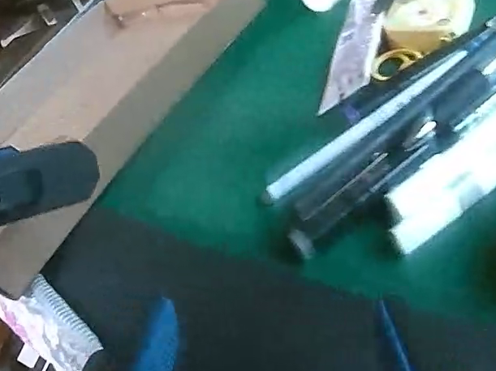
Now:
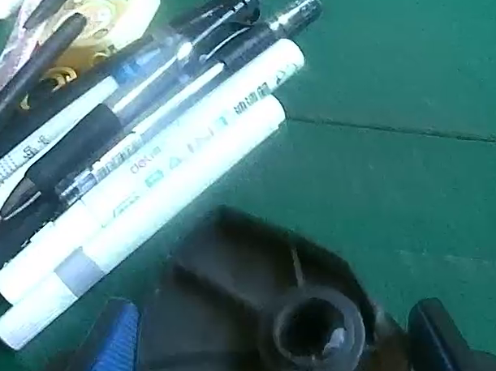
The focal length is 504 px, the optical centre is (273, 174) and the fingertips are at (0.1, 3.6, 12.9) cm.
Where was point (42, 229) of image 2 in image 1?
[432, 158]
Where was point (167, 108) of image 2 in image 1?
out of view
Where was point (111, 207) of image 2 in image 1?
[489, 145]
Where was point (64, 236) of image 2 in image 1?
[455, 163]
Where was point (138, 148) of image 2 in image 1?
out of view
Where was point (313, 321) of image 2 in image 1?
out of view
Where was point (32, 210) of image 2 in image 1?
[426, 142]
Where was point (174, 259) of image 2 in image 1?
out of view
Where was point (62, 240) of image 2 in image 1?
[453, 165]
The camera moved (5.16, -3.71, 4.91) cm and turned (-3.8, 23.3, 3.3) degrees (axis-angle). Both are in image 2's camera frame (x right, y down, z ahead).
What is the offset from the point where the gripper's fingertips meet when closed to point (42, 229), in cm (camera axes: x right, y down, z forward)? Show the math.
Match in image 1: (432, 158)
Lens distortion: too large to triangulate
Depth ≈ 14.1 cm
Right of the camera ≈ -7.0 cm
Down from the camera ≈ 1.7 cm
Offset = (right, down, depth) − fingertips = (-7.0, 1.7, 14.1) − (0.1, 3.6, 12.9) = (-7.1, -1.9, 1.2) cm
If I closed now, would that point be between the fingertips? no
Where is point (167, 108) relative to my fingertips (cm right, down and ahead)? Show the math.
Match in image 1: out of view, so can't triangulate
Depth ≈ 16.2 cm
Right of the camera = (x − centre x) × depth ÷ focal length = (167 − 273) × 16.2 ÷ 504 = -3.4 cm
Down from the camera = (y − centre y) × depth ÷ focal length = (108 − 174) × 16.2 ÷ 504 = -2.1 cm
Offset = (right, down, depth) − fingertips = (-3.4, -2.1, 16.2) − (0.1, 3.6, 12.9) = (-3.5, -5.7, 3.3) cm
If I closed now, would that point be between the fingertips? no
